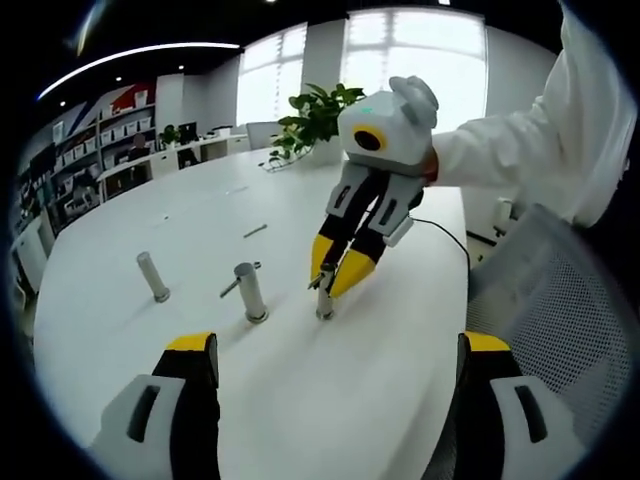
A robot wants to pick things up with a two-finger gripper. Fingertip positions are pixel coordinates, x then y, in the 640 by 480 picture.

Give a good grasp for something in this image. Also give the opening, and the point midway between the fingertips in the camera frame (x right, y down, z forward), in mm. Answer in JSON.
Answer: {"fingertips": [[232, 278], [270, 311]], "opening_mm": 63, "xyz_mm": [-82, 48, 189]}

